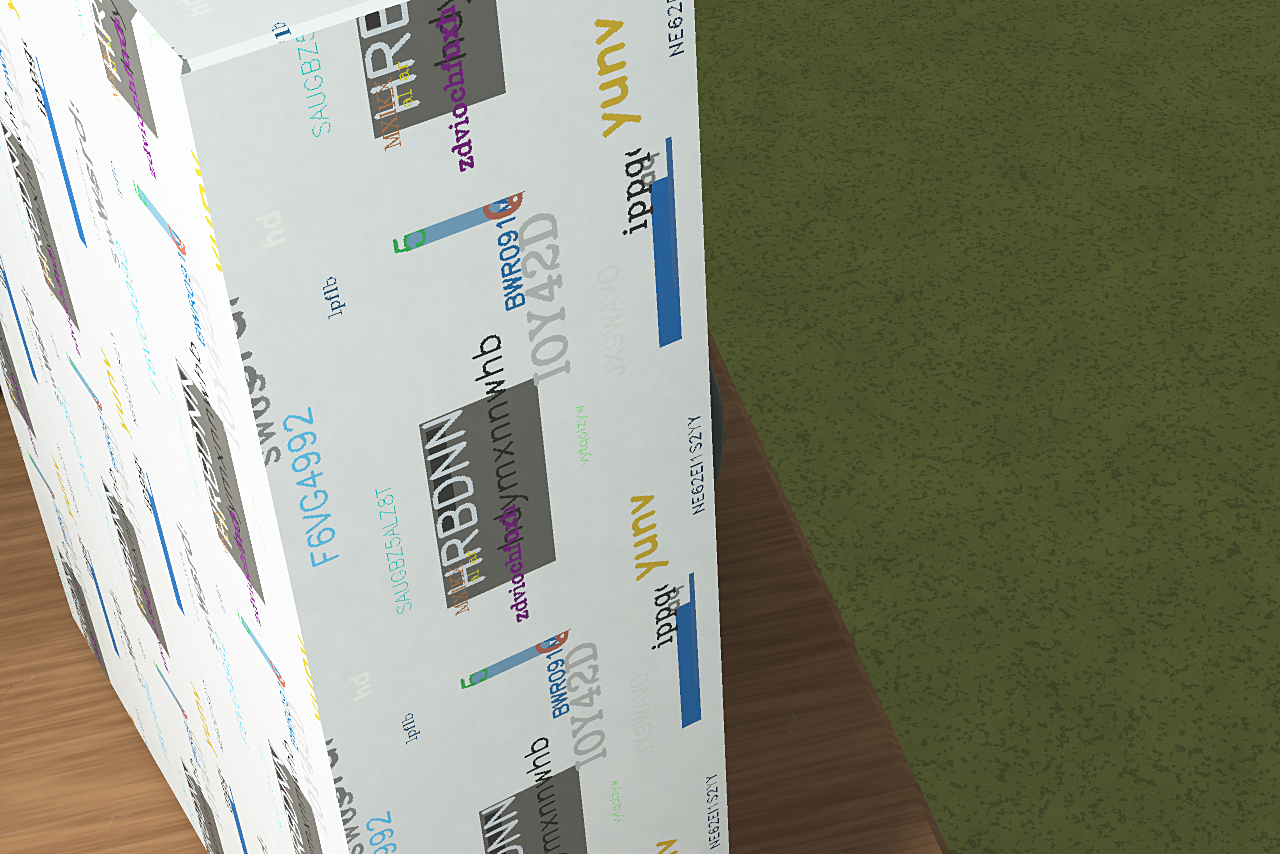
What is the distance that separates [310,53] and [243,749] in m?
0.13

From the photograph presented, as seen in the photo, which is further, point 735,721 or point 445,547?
point 735,721

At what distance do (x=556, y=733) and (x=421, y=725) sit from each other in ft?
0.07

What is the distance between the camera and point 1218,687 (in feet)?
5.33

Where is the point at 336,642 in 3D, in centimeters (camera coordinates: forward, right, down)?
(24.0, -3.4, 2.4)

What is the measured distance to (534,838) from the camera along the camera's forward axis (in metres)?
0.28

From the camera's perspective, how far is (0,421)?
479 mm

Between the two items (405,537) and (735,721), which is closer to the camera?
(405,537)

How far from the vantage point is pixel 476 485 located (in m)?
0.24

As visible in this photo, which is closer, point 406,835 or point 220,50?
point 220,50

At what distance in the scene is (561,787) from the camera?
0.905 feet

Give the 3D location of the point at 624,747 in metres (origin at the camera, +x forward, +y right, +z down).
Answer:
(0.278, -0.002, 0.041)

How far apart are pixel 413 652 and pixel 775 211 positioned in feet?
6.28

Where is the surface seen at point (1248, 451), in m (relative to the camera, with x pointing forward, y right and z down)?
(1.827, 0.516, 0.021)

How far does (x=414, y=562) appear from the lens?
240 millimetres

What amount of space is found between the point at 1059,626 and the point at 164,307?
59.22 inches

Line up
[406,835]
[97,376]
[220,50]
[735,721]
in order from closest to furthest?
[220,50], [406,835], [97,376], [735,721]

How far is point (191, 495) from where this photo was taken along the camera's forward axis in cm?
26.4

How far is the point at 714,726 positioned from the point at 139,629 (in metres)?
0.11

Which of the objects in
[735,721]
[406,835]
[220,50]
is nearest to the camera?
[220,50]

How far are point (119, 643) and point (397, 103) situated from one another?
0.654 ft

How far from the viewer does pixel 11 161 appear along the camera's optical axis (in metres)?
0.29

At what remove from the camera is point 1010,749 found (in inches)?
62.50
